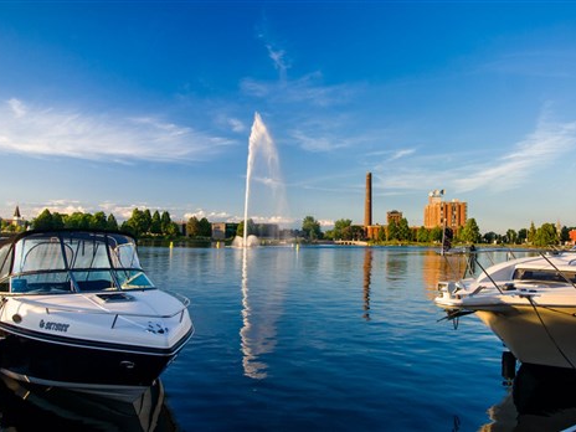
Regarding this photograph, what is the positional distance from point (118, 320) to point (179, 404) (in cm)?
201

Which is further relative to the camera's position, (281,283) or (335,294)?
(281,283)

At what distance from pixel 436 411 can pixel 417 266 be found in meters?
41.5

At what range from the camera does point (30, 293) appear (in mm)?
9876

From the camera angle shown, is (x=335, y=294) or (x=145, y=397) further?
(x=335, y=294)

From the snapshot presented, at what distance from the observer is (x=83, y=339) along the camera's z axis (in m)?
8.66

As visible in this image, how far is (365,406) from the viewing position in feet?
29.4

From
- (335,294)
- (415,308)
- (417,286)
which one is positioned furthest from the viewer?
(417,286)

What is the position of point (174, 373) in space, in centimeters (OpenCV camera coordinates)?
(-260, 360, 1113)

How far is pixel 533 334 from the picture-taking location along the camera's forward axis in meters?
10.1

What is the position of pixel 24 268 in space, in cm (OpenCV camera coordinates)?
(-556, 112, 1042)

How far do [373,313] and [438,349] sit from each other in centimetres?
563

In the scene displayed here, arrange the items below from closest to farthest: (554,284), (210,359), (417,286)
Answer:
(554,284)
(210,359)
(417,286)

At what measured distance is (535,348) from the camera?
34.1 feet

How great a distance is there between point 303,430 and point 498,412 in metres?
3.89

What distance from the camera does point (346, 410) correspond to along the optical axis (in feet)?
28.9

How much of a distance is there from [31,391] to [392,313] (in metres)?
13.0

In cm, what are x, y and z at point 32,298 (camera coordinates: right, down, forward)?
(-500, 162, 968)

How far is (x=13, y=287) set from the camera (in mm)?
10097

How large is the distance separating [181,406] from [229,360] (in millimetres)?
2983

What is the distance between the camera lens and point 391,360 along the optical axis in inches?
474

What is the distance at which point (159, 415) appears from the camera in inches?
347

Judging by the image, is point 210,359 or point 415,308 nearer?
point 210,359
